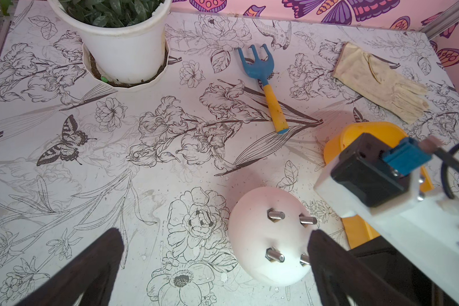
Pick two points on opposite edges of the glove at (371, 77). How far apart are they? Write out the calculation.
Actual span ≈ 24.6 cm
Endpoints: (339, 57), (425, 110)
Span in the image = √((425 - 339)² + (110 - 57)²) = 101 px
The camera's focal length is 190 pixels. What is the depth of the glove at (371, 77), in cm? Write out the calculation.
Distance = focal length · actual span / span in the image = 190 · 24.6 / 101 = 46.3 cm
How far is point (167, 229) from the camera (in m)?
0.311
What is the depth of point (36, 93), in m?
0.349
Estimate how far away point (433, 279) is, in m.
0.108
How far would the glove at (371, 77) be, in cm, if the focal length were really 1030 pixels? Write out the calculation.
Distance = focal length · actual span / span in the image = 1030 · 24.6 / 101 = 250.9 cm
